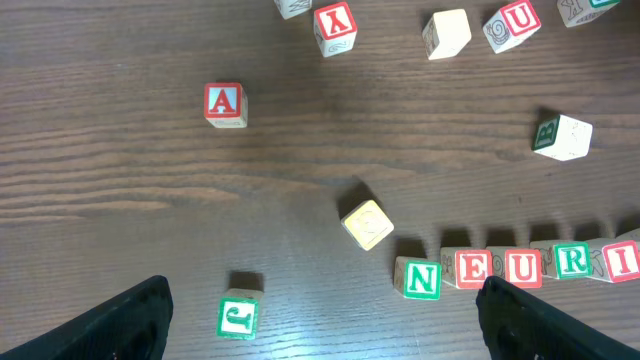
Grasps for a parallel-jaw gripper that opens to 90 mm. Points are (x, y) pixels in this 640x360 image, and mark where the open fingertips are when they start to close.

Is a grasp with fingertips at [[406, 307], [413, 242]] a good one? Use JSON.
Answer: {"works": true}

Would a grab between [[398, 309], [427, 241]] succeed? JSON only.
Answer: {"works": true}

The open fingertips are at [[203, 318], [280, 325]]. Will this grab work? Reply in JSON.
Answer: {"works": true}

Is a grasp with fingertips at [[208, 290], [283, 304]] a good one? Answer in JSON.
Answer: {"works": true}

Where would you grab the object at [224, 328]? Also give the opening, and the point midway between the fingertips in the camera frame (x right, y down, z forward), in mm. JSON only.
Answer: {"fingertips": [[212, 305], [274, 314]], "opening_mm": 52, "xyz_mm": [-66, 108, 270]}

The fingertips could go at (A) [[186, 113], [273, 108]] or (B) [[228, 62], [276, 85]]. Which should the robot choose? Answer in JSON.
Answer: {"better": "A", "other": "misses"}

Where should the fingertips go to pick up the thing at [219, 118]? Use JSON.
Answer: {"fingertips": [[200, 111], [259, 110]]}

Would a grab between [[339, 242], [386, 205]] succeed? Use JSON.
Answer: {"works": true}

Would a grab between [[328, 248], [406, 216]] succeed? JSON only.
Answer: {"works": true}

